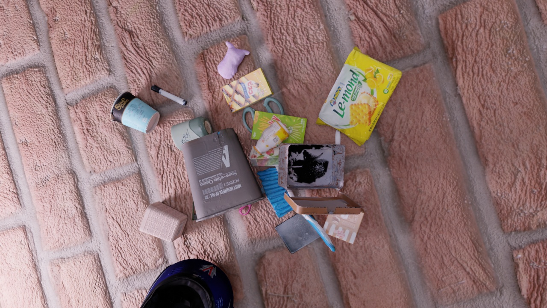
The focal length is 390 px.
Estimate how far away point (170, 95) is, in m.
1.250
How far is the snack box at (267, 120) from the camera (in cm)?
116.9
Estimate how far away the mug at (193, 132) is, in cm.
121.5
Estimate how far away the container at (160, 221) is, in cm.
123.4
